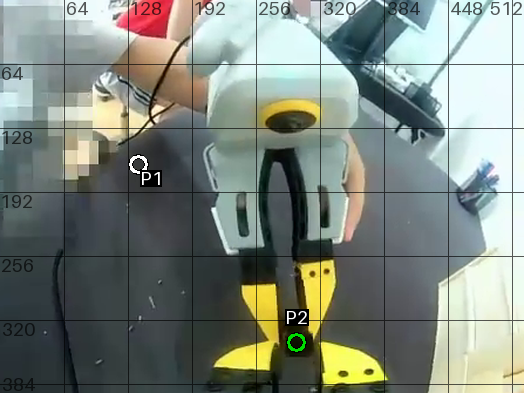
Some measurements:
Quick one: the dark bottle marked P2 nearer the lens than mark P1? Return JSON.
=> {"result": true}
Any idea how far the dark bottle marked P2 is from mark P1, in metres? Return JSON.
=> {"result_m": 0.254}
